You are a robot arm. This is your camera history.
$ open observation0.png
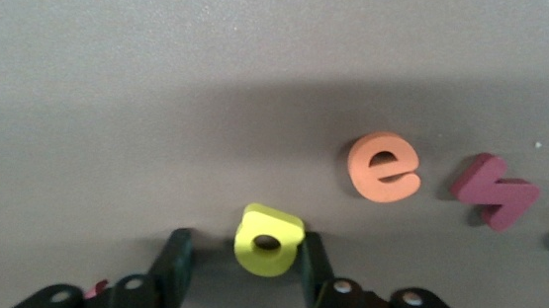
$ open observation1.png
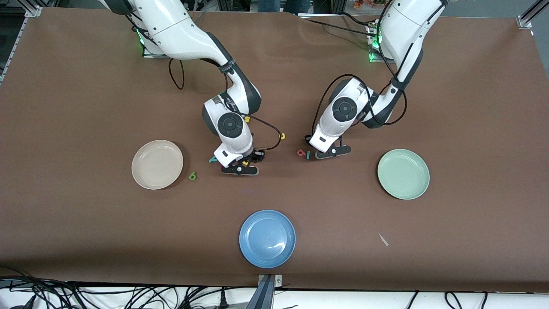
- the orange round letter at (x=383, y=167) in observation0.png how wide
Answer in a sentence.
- Width-wise, the orange round letter at (x=383, y=167) in observation0.png comes in at 2.6 centimeters.
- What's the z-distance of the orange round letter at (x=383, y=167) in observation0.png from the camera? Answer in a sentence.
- Relative to the camera, the orange round letter at (x=383, y=167) in observation0.png sits at a depth of 14.1 centimeters.
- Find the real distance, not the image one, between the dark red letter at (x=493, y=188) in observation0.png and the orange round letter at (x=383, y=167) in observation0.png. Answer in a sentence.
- The vector from the dark red letter at (x=493, y=188) in observation0.png to the orange round letter at (x=383, y=167) in observation0.png has a length of 4.2 centimeters.
